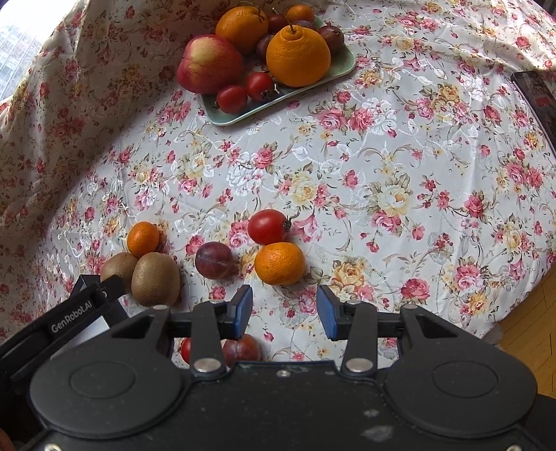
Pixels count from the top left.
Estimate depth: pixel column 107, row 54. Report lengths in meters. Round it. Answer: 0.21 meters from the camera.
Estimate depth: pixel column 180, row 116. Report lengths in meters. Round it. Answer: 0.29 meters from the camera.
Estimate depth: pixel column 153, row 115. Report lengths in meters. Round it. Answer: 0.30 meters from the camera.
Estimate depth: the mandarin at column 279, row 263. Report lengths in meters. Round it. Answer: 0.20 meters from the camera.
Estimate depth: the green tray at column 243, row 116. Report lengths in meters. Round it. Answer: 0.25 meters from the camera.
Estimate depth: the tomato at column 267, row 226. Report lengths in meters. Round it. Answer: 0.21 meters from the camera.
